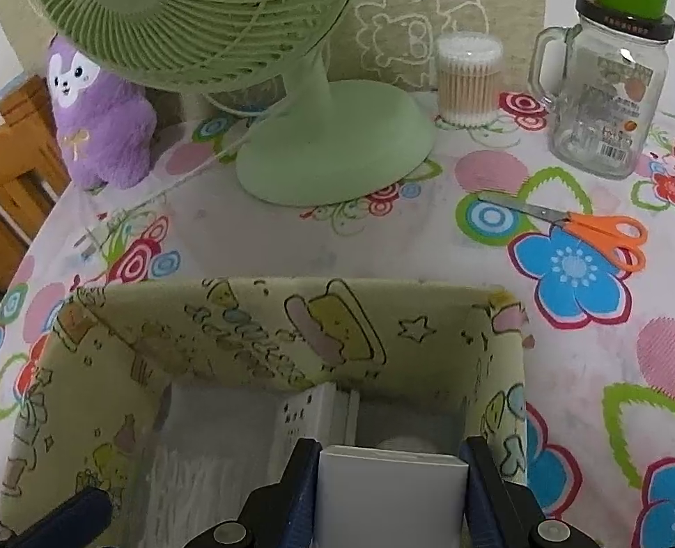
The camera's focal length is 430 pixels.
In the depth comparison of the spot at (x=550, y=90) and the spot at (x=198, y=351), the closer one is the spot at (x=198, y=351).
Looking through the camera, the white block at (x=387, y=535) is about 3.6 inches away.
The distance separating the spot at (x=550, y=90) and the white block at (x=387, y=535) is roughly 13.6 inches.
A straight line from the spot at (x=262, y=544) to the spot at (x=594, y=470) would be 7.0 inches long.
